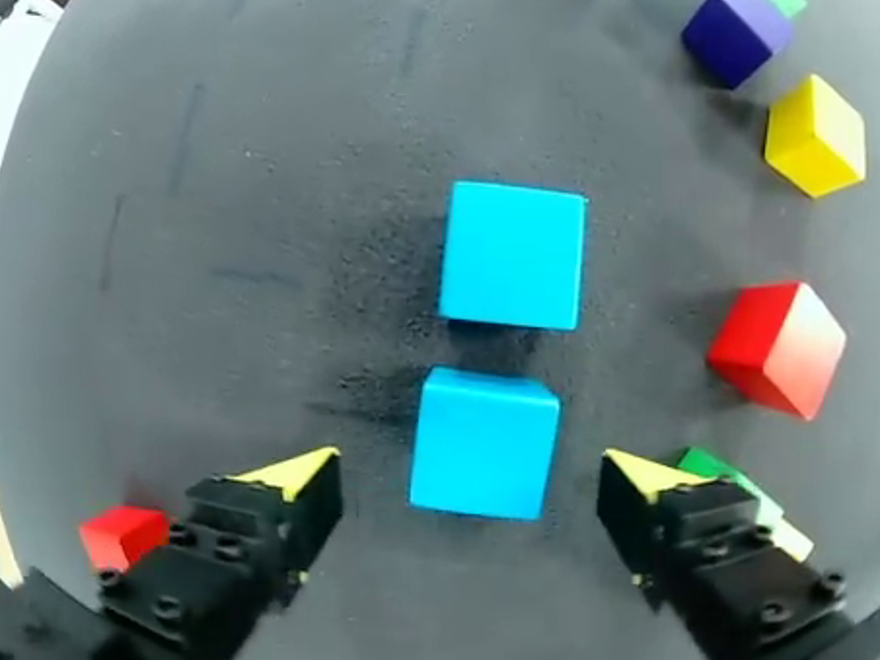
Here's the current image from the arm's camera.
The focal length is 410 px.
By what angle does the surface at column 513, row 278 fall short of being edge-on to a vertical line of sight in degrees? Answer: 90 degrees.
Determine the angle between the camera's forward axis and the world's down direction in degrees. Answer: 4 degrees.
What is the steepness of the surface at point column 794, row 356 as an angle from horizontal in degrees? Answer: 1 degree.
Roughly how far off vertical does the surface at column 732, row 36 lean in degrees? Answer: 4 degrees.
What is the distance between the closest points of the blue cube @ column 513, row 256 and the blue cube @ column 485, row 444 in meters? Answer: 0.013 metres.
